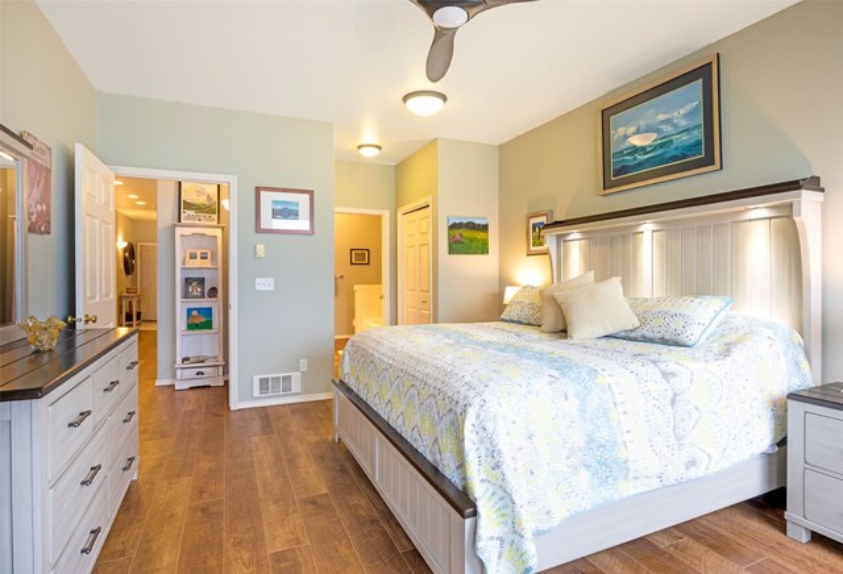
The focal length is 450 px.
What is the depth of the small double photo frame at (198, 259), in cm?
477.3
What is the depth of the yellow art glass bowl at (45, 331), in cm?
172.1
